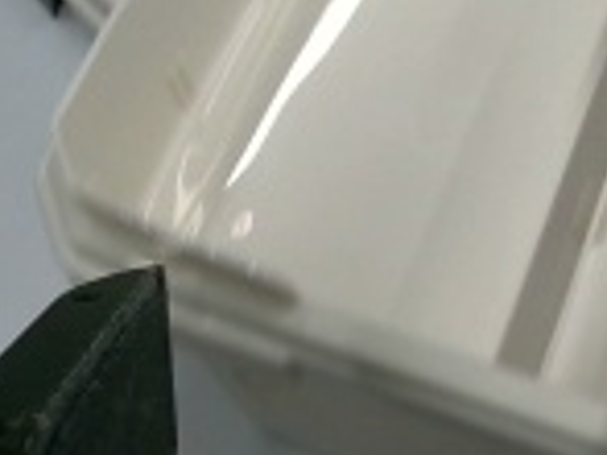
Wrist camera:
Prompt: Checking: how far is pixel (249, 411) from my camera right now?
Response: 259 mm

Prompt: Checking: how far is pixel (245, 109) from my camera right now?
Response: 229 mm

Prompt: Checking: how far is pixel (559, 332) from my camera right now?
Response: 218 mm

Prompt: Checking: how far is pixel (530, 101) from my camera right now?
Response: 235 mm

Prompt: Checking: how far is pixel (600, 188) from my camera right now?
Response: 230 mm

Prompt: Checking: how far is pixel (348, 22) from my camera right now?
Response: 241 mm

